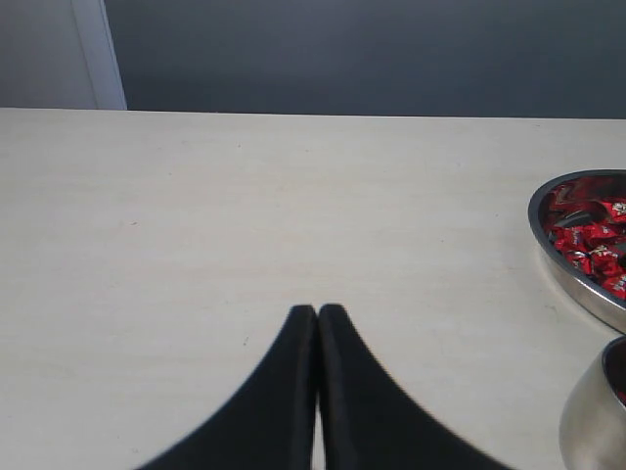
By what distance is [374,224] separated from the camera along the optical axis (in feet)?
1.579

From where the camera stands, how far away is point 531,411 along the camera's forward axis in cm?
31.2

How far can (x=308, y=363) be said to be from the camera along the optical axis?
0.090 meters

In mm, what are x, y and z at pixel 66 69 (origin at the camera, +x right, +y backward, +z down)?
(-426, -844, -250)

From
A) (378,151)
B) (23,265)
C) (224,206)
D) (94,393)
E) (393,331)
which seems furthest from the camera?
(378,151)

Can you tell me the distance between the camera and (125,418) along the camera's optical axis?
298 millimetres

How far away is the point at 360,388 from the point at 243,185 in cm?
46.6

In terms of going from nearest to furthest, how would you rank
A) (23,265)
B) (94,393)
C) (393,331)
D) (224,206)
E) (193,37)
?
1. (94,393)
2. (393,331)
3. (23,265)
4. (224,206)
5. (193,37)

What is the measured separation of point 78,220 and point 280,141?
25.9cm

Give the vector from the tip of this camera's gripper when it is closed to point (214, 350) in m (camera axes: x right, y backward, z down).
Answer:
(-0.070, -0.225, 0.066)

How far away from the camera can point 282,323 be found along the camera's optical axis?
0.364 m

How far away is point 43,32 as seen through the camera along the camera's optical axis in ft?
2.625

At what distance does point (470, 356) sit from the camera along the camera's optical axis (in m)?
0.348

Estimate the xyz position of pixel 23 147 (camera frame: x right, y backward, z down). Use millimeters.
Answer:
(-347, -588, -80)

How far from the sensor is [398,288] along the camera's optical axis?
406 mm

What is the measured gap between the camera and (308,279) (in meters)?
0.411

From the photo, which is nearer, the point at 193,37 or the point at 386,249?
the point at 386,249

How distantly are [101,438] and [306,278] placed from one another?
18.9 centimetres

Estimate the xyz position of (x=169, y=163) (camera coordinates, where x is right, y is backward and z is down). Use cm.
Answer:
(-16.7, -56.8, -5.9)

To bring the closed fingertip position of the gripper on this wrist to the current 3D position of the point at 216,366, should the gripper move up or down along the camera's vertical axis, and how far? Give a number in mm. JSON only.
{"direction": "down", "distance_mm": 73}

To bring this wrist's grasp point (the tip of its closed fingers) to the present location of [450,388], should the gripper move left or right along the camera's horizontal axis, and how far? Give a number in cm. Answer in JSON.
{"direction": "right", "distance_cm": 9.1}

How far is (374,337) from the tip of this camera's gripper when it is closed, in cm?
25.1

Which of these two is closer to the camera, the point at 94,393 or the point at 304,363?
the point at 304,363

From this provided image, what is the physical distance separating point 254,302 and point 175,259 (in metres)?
0.090

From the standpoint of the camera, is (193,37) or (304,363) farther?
(193,37)

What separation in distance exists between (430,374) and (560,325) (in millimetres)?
121

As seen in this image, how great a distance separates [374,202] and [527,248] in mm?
155
